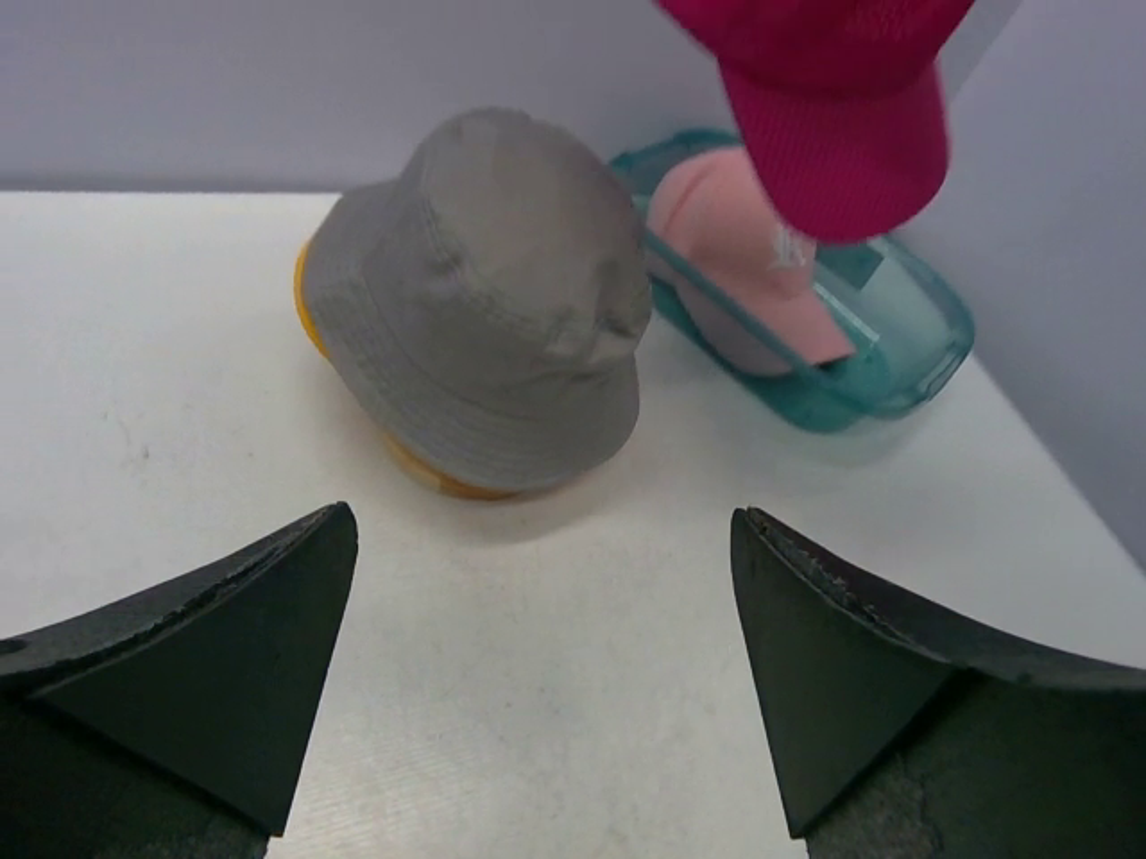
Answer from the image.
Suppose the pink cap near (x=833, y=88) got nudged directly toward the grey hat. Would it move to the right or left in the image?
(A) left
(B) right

(A) left

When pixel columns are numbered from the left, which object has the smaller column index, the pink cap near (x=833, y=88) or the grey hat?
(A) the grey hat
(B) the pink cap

(A) the grey hat

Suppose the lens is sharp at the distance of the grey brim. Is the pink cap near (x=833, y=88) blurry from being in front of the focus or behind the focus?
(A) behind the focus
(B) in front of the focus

(B) in front of the focus

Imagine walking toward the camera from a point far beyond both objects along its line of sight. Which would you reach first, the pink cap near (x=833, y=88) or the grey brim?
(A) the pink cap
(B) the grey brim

(B) the grey brim

